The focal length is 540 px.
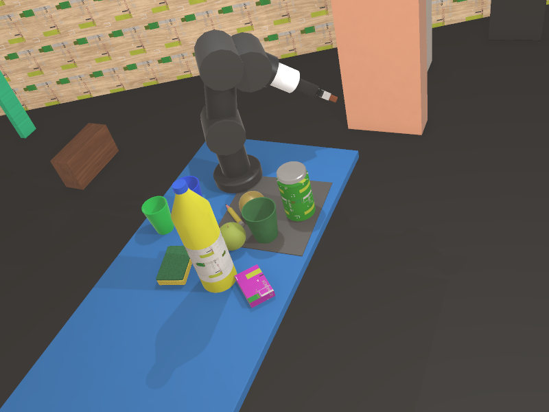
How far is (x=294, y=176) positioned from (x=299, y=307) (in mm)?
1052

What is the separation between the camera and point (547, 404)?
5.787ft

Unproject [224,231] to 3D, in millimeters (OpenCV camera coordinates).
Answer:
(-125, 64, 1338)

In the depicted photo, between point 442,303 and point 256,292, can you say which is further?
point 442,303

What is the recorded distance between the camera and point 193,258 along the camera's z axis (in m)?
1.215

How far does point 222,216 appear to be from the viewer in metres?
1.480

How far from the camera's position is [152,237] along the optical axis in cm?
147.6

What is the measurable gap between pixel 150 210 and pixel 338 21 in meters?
1.585

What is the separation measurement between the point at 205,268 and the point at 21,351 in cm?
156.5

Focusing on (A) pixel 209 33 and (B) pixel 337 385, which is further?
(B) pixel 337 385

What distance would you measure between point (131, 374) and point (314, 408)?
36.80 inches

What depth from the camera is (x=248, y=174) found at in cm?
153.0

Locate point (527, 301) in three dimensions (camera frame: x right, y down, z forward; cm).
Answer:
(95.6, 36.2, 204.5)

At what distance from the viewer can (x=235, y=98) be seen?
1.391 meters

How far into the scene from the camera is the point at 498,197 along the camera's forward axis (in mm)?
2451

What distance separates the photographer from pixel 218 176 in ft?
5.087

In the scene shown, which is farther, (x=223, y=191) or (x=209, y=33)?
(x=223, y=191)
